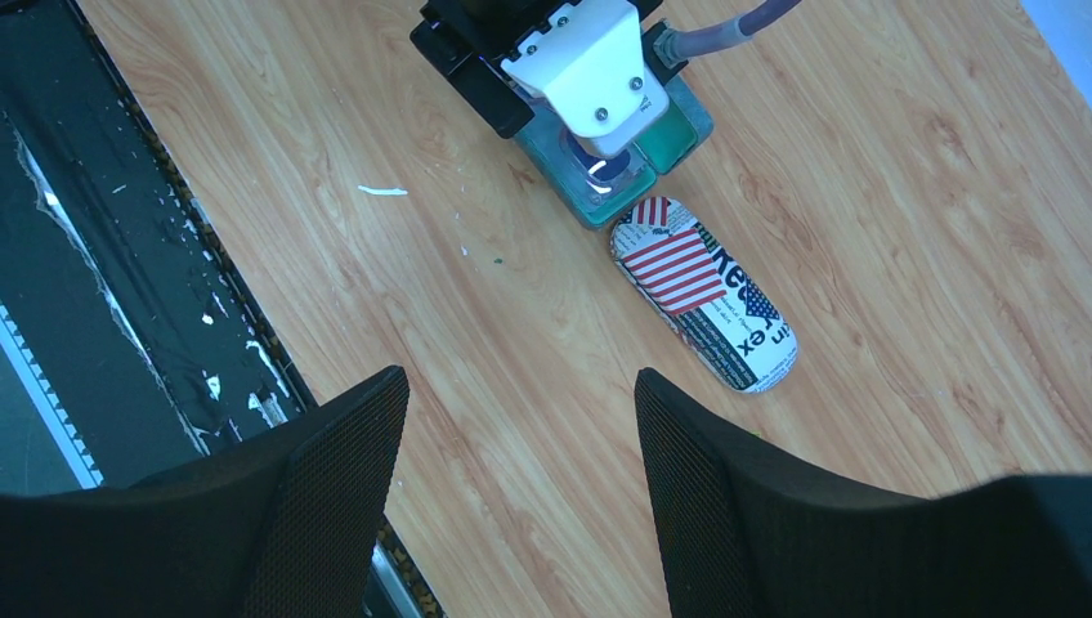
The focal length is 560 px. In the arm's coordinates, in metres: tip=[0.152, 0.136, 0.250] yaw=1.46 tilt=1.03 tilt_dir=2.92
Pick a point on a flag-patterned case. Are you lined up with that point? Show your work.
Flag-patterned case: pixel (688, 276)
Spot straight below the gripper: (470, 387)
Offset right in the image ≈ 0.147 m
Offset up in the image ≈ 0.076 m
Image right, in the arm's axes = (cos(yaw), sin(yaw)) = (cos(1.46), sin(1.46)) = (0.111, 0.994)
Image up, in the arm's axes = (-sin(yaw), cos(yaw)) = (-0.994, 0.111)
Move = offset right × image right + offset up × image up = 0.147 × (0.111, 0.994) + 0.076 × (-0.994, 0.111) = (-0.059, 0.155) m
Goal = tip + move = (0.152, 0.136) + (-0.059, 0.155) = (0.093, 0.291) m
Distance to move = √((-0.059)² + 0.155²) = 0.166 m
Lined up (within 0.02 m)? 0.166 ≥ 0.02, so no
